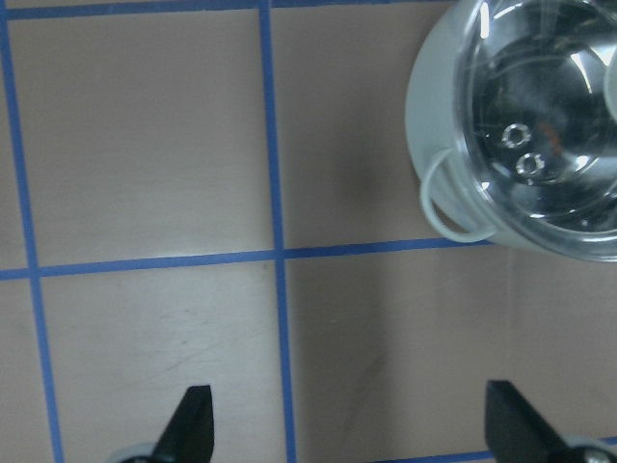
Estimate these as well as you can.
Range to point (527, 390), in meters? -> 0.478 m.
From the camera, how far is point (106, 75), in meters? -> 0.411 m.
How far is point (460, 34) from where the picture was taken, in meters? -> 0.308 m.
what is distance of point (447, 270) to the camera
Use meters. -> 0.456 m.
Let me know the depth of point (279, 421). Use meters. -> 0.466 m.
